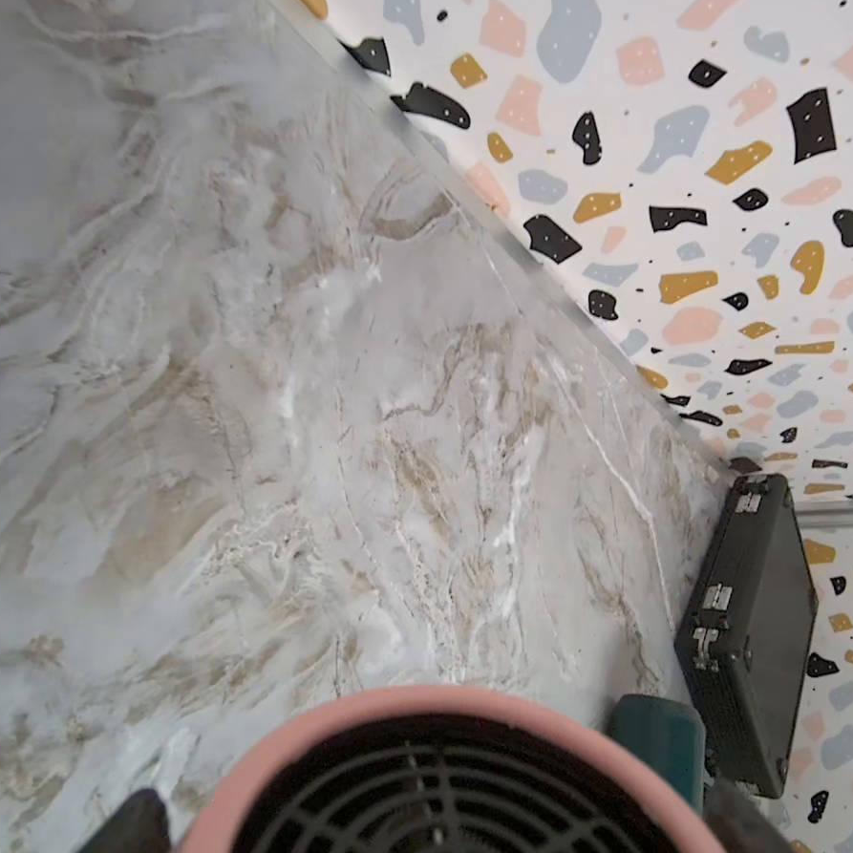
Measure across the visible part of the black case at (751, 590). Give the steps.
Actual size ≈ 31.2 cm
Edge pixels: (720, 764), (773, 474)
Size in the image = √((773 - 720)² + (764 - 474)²) = 295 px
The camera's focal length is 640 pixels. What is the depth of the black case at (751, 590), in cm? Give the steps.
Depth = focal length · actual size / size in the image = 640 · 31.2 / 295 = 67.7 cm
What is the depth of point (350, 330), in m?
0.360
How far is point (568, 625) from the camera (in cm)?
50.3
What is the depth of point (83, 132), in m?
0.263
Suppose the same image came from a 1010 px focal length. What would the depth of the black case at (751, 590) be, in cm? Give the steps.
Depth = focal length · actual size / size in the image = 1010 · 31.2 / 295 = 106.8 cm
